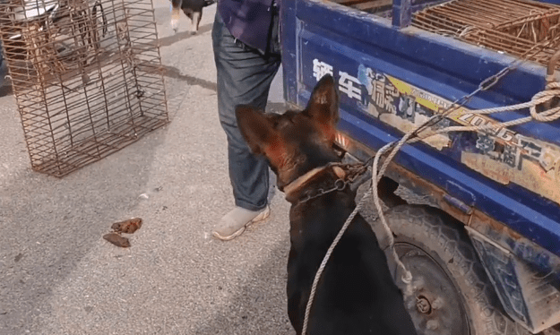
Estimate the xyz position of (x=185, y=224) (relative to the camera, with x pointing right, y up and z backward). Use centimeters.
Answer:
(-58, -35, -411)

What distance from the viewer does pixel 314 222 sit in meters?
2.29

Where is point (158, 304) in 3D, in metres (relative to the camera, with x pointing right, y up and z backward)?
(-0.62, -0.70, -3.37)

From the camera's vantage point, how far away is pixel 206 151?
5.06m

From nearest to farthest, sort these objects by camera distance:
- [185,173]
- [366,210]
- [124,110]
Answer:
1. [366,210]
2. [185,173]
3. [124,110]

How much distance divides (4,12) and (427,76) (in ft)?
10.7

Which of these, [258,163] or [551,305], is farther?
[258,163]

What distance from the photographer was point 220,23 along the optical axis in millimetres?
3518

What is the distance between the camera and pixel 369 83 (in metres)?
2.58

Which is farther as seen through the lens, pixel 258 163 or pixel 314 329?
pixel 258 163

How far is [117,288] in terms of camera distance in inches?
138

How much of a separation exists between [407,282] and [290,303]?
0.41 m

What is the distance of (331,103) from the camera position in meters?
2.46

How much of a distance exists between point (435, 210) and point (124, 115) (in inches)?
148

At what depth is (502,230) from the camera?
2.15 metres

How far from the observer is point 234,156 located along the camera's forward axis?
3739 mm

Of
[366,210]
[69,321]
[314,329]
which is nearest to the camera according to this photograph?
[314,329]

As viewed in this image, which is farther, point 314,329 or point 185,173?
point 185,173

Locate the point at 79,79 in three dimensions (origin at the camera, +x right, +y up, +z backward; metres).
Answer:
(-1.94, 0.85, -6.33)

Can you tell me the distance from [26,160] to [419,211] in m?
3.56

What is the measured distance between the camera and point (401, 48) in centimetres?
238

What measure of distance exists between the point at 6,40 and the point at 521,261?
3837mm

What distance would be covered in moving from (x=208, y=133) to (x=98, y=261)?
184 cm
